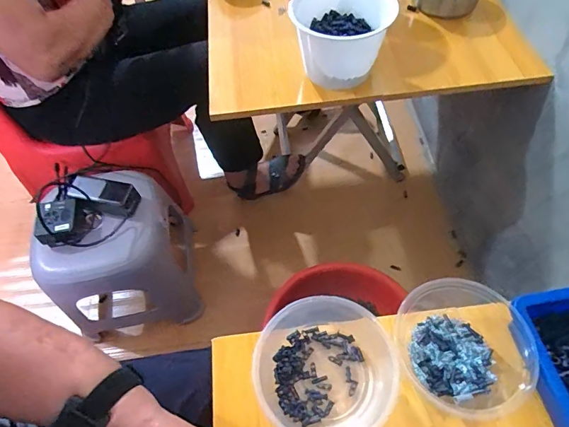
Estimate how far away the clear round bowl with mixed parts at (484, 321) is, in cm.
42.0
